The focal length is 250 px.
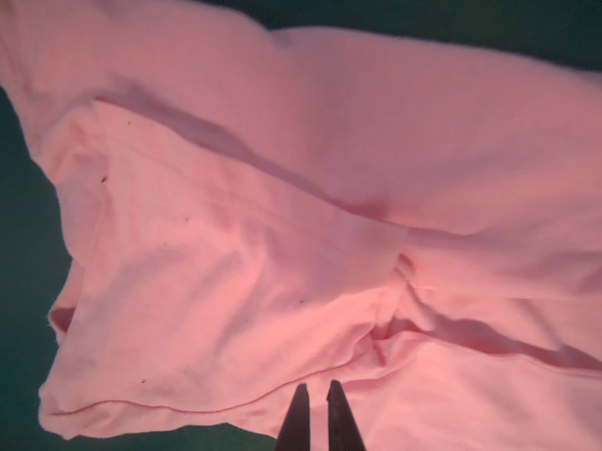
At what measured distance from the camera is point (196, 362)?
0.17 meters

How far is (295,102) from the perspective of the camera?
12.8cm

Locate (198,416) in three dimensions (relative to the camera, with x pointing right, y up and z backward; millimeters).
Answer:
(-73, -129, -185)

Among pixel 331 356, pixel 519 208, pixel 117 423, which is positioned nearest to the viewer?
pixel 519 208

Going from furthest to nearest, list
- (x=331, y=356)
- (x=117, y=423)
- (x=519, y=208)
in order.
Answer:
(x=117, y=423) > (x=331, y=356) > (x=519, y=208)

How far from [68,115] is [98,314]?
11.6cm

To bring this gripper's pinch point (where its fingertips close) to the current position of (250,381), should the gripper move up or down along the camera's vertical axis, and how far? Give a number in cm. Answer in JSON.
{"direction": "down", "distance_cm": 4.4}

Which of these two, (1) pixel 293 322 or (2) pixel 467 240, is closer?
(2) pixel 467 240

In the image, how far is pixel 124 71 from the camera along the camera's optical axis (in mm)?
132

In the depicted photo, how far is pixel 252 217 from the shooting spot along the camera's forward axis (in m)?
0.14

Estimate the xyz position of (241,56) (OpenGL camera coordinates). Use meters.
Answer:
(-0.028, 0.077, -0.127)

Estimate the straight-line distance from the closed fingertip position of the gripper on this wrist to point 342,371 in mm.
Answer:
73

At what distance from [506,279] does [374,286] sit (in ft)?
0.22

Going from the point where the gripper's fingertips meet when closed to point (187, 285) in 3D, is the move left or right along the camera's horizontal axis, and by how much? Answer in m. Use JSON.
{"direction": "left", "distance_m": 0.073}

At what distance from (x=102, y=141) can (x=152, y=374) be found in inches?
5.73

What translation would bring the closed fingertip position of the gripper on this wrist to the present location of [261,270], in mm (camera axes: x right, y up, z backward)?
(-27, 29, -49)

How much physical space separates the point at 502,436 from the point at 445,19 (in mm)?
217

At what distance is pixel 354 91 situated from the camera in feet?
0.41

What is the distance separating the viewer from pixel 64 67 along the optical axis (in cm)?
13.5

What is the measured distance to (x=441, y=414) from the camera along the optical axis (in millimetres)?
148

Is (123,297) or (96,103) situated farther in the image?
(123,297)

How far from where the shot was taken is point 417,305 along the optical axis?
0.14 meters

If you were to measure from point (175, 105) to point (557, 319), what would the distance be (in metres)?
0.22

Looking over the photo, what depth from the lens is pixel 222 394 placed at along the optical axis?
17.4 centimetres

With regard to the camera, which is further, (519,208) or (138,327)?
(138,327)

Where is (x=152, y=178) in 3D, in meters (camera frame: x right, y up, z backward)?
(-0.077, 0.023, -0.139)

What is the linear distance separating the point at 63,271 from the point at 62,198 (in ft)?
0.19
